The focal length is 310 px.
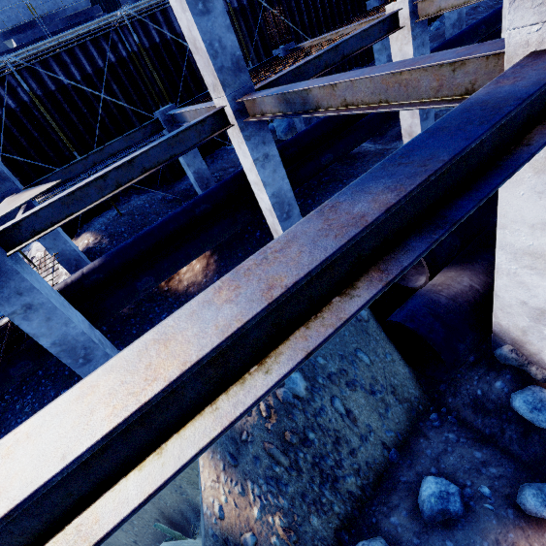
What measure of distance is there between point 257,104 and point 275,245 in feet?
15.9

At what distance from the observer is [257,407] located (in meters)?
3.16

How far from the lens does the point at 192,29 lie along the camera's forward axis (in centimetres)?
488

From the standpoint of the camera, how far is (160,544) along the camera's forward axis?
4.36 meters

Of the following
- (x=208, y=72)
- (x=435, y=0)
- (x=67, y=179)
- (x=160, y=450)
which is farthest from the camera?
(x=67, y=179)

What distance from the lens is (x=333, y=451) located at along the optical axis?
11.6 feet

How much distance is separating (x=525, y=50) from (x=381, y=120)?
9242mm

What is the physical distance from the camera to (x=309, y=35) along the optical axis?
1544 centimetres

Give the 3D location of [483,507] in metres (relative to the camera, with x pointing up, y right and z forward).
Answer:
(-2.34, 2.10, 3.32)

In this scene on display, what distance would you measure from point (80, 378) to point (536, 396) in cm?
928

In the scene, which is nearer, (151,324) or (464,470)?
(464,470)

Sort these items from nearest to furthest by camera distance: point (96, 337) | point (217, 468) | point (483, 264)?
point (217, 468) → point (483, 264) → point (96, 337)

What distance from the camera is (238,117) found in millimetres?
5637

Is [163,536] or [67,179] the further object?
[67,179]

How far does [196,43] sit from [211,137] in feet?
4.92

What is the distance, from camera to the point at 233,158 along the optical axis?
13924 millimetres

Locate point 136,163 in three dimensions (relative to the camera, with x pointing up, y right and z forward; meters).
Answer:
(1.92, -2.39, 5.23)

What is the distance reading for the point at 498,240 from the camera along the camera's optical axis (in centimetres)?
305

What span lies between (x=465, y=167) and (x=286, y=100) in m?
3.65

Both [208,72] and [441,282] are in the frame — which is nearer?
[441,282]

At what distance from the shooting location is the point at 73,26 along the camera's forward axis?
11.5 metres

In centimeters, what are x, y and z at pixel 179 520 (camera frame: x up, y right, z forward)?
(-350, -134, 453)

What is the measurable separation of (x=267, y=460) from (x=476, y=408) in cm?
268
